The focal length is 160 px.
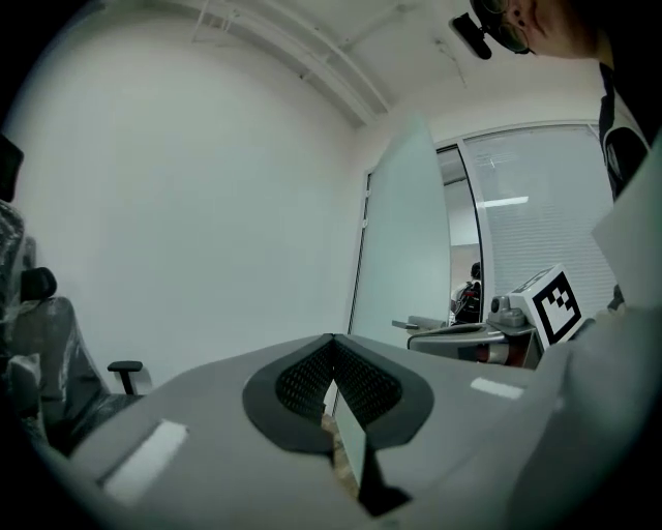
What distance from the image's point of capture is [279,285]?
103.0 centimetres

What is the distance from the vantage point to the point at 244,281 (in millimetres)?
877

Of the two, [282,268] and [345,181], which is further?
[345,181]

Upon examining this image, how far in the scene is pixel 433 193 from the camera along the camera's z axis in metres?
0.524

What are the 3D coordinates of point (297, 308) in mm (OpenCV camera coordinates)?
(-259, 344, 1110)

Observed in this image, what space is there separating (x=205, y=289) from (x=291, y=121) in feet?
5.007

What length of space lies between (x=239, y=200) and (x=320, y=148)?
985mm

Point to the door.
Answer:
[403,243]

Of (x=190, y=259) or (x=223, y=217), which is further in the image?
(x=223, y=217)

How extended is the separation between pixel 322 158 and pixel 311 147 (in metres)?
0.146

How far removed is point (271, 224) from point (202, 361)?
37.95 inches

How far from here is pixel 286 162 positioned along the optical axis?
1092 mm

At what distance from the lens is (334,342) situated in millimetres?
102

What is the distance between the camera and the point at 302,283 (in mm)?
1152

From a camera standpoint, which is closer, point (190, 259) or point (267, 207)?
point (190, 259)

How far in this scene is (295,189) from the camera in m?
1.145

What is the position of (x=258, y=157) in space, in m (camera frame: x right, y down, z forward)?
(-0.533, -0.750, 0.936)

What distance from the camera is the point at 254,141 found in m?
0.907
